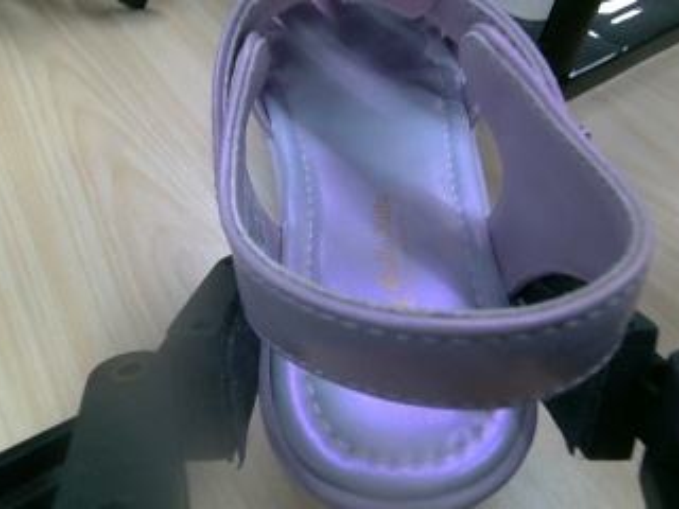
z offset the pale wood-grain table @ 26,168 from the glossy lilac strapped sandal @ 397,276 (centimetres): 7.3
deeper of the surface at 128,465 and the surface at 368,208: surface at 368,208
distance from camera to the surface at 7,247 (centimetres): 15.7
